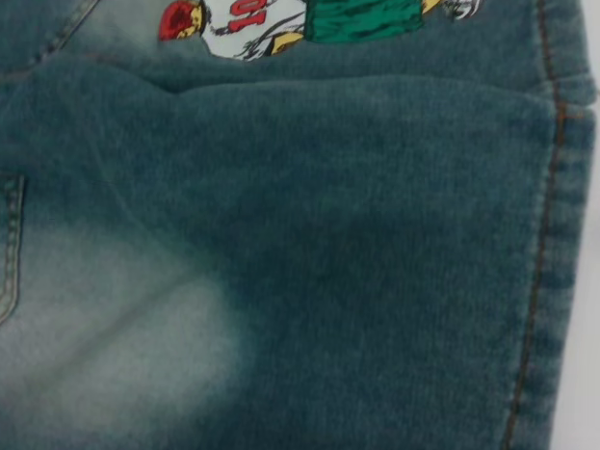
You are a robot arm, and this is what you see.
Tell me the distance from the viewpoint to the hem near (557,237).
19.7 centimetres.
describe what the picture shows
A close, blurry view of a faded blue denim garment with orange stitching along its right edge and part of a colourful cartoon figure at the top, against a pale background.
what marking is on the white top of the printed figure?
red number-like characters
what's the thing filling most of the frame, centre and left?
blue denim garment
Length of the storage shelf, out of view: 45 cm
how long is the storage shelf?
The storage shelf is 45 cm long.
